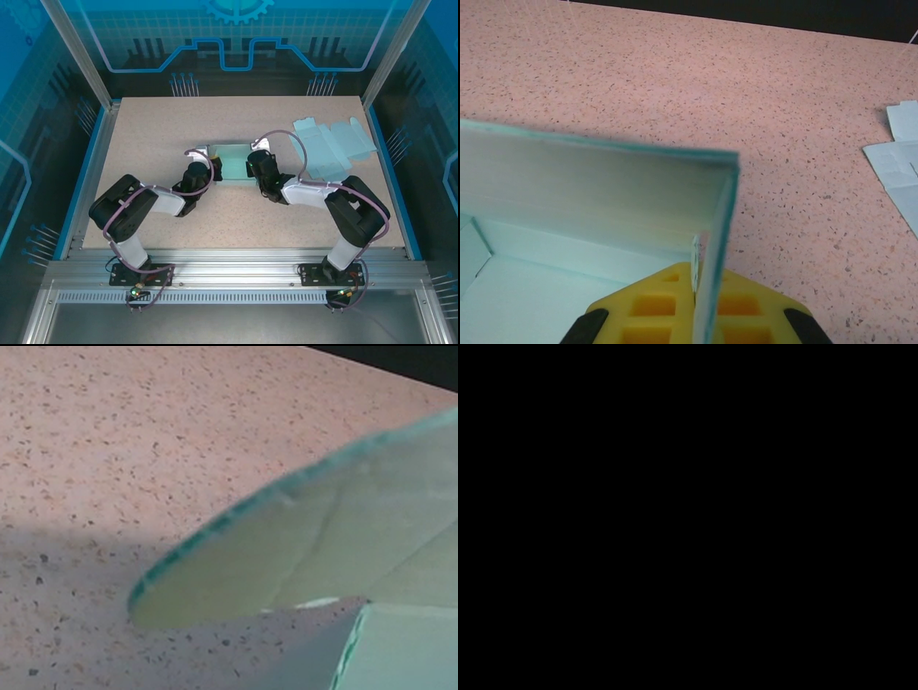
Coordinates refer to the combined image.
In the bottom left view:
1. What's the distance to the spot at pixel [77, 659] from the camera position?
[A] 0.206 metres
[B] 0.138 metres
A
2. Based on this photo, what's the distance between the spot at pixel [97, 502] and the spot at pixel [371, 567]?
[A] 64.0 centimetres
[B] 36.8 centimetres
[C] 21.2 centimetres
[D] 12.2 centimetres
C
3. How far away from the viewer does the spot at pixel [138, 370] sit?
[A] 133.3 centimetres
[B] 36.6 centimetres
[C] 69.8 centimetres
B
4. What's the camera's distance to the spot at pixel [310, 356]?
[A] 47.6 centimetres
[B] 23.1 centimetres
A
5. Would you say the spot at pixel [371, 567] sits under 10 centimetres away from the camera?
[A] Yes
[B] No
A
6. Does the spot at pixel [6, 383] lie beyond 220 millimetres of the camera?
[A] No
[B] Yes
B
